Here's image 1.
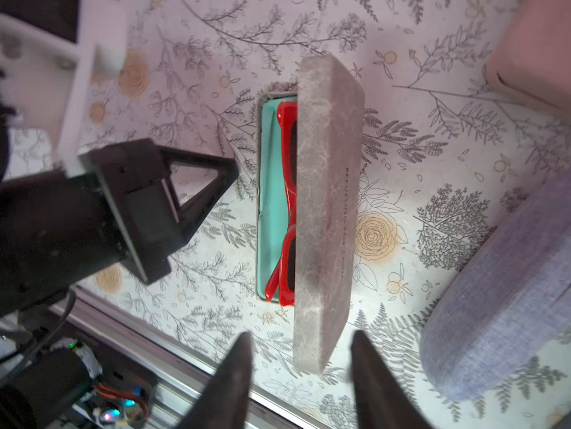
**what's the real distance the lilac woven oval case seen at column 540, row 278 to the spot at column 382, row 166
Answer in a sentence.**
It's about 107 millimeters.

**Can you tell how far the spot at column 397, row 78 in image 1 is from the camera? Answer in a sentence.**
I'd estimate 168 millimeters.

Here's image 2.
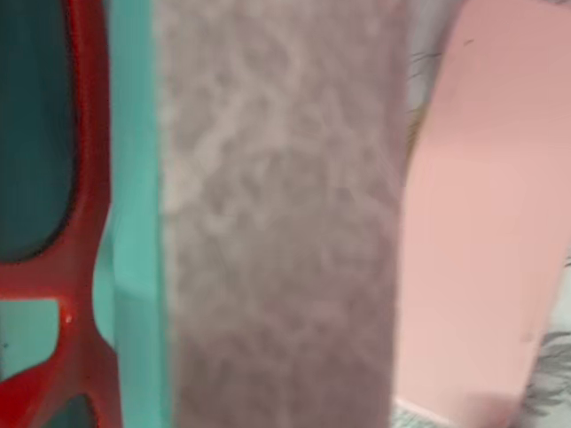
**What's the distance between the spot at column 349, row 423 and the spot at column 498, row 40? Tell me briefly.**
Around 214 millimeters, point to point.

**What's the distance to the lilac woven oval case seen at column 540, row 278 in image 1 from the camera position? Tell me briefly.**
112 millimeters, roughly.

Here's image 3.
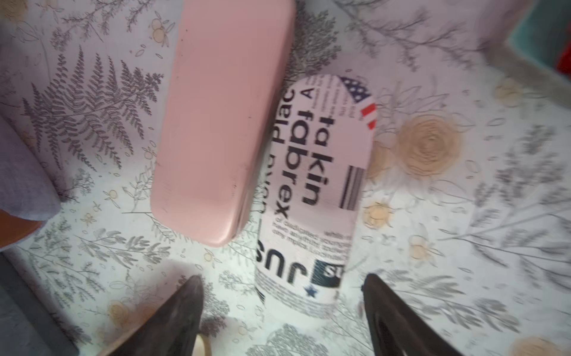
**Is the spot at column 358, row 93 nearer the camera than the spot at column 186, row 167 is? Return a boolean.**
True

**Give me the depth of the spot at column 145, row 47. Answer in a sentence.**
The spot at column 145, row 47 sits about 154 millimeters away.

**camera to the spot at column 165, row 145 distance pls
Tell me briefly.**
Looks like 134 millimeters.

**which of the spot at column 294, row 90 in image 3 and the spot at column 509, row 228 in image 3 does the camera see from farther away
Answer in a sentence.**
The spot at column 509, row 228 in image 3 is the more distant one.

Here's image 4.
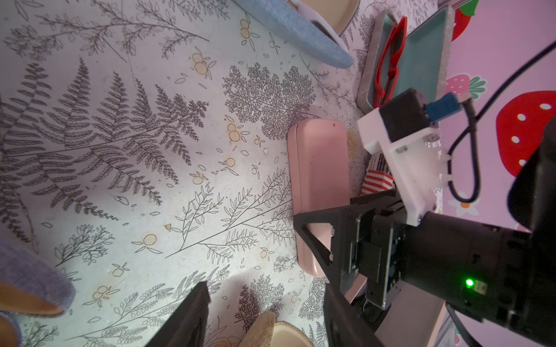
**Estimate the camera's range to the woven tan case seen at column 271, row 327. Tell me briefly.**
Somewhere near 161 millimeters.

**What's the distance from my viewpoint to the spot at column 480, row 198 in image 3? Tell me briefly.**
133 millimeters, roughly.

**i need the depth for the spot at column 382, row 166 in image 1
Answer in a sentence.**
It's roughly 180 millimeters from the lens.

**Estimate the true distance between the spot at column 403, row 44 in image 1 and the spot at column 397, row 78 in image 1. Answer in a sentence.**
That's roughly 21 millimeters.

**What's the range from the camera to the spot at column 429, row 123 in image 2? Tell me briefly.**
Estimated at 237 millimeters.

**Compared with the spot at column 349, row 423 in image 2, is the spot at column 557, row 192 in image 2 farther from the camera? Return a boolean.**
True

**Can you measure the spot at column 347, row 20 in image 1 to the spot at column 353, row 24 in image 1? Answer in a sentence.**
I get 6 millimeters.

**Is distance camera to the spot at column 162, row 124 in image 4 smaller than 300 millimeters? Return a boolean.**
True

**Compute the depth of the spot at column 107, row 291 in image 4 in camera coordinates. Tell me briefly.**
138 millimeters, roughly.

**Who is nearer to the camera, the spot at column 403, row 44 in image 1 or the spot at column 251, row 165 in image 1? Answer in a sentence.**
That would be the spot at column 403, row 44 in image 1.

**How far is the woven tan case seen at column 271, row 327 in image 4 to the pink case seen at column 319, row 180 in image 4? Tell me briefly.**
Around 133 millimeters, point to point.

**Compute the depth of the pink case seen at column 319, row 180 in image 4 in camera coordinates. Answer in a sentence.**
That's 207 millimeters.

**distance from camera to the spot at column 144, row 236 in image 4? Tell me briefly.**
About 150 millimeters from the camera.

